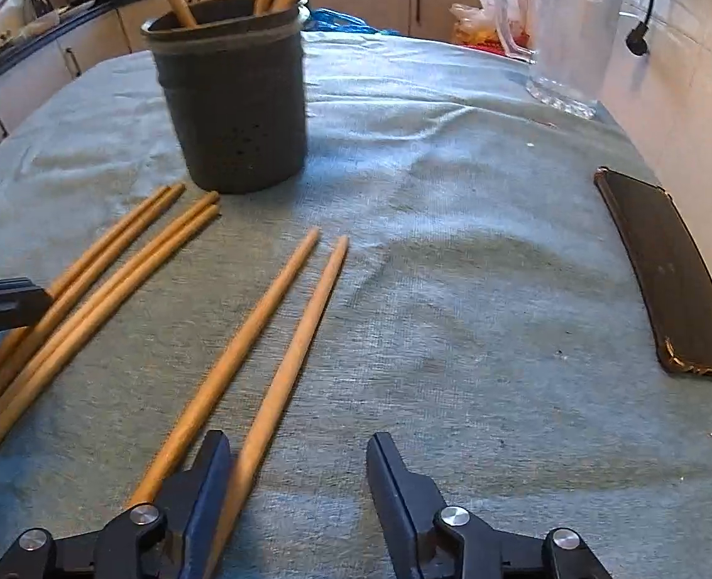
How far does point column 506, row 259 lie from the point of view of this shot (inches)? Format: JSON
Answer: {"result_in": 7.2}
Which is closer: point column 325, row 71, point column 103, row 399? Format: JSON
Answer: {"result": "point column 103, row 399"}
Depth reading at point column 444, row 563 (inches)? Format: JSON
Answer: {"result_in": 2.5}
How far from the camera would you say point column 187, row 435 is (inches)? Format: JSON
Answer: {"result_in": 4.7}
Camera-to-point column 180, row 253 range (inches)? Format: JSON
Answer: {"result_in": 6.9}
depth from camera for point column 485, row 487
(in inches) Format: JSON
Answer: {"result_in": 4.6}
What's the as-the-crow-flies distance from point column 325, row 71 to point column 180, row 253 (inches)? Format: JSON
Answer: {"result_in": 9.7}
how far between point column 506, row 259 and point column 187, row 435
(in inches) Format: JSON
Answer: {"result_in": 6.4}
